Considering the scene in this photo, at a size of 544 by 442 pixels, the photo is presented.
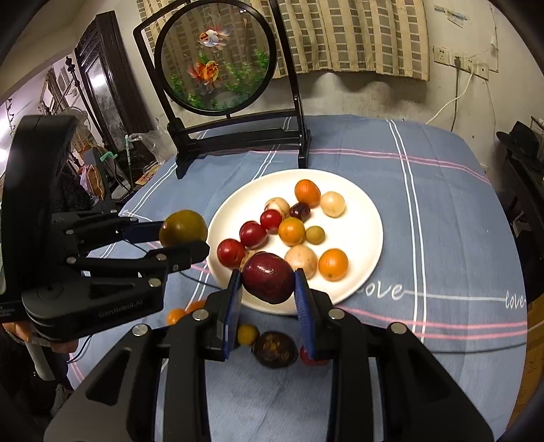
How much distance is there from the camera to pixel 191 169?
0.536 meters

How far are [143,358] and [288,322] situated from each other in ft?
0.679

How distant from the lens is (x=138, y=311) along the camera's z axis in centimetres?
8.2

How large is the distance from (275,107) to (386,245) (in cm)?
102.0

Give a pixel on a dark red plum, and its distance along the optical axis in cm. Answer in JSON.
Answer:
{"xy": [268, 276], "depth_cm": 10.7}

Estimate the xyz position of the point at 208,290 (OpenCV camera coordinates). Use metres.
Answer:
(-0.089, 0.100, 0.285)

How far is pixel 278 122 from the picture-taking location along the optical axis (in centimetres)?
59.4

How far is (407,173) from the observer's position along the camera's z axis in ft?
1.060

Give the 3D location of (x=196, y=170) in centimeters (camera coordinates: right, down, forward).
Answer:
(-19.5, -13.6, 52.1)

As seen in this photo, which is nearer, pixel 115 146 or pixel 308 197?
pixel 308 197

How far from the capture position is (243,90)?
390mm

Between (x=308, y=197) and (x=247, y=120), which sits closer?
(x=308, y=197)

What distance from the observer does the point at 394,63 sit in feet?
1.706

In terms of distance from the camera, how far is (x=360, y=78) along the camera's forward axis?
0.745 meters

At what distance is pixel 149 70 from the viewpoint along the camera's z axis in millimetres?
355

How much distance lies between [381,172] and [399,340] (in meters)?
0.358

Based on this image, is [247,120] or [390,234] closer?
[390,234]
